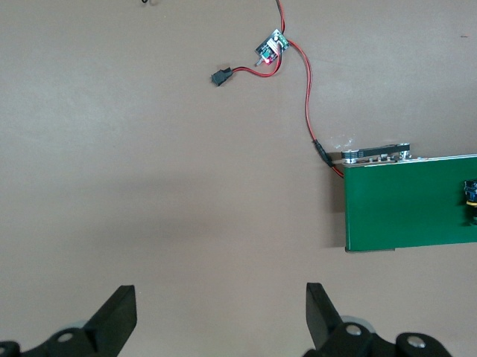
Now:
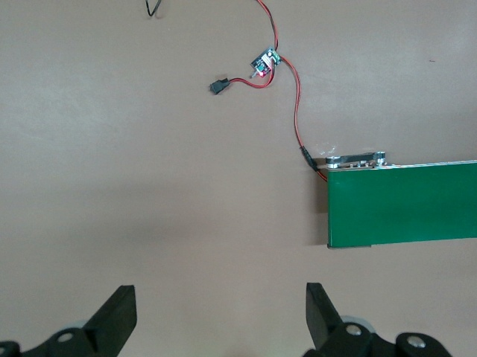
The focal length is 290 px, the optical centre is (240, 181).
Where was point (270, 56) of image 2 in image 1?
[277, 40]
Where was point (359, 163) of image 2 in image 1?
[380, 157]
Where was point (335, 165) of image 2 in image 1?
[353, 160]
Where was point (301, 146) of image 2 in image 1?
[314, 140]
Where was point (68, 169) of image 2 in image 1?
[66, 171]
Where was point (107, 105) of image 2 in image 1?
[103, 103]
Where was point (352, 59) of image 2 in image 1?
[370, 39]
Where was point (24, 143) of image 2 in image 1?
[20, 145]
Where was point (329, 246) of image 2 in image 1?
[347, 249]
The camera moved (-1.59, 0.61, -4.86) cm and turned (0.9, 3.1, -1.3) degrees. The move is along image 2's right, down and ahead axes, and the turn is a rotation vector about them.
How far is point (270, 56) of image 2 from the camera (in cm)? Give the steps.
In image 1: (277, 40)
Lens distortion: small
Corrected for the turn = (277, 40) rotated by (-0.9, -3.1, 1.3) degrees = (264, 47)
Disparity in y = 47 - 56 = -9 px, too small to triangulate
Depth ≈ 54.8 cm
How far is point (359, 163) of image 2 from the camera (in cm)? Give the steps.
In image 1: (380, 157)
Lens distortion: small
Corrected for the turn = (380, 157) rotated by (-0.9, -3.1, 1.3) degrees = (361, 165)
Disparity in x = 361 - 359 = 2 px, too small to triangulate
Depth ≈ 54.0 cm
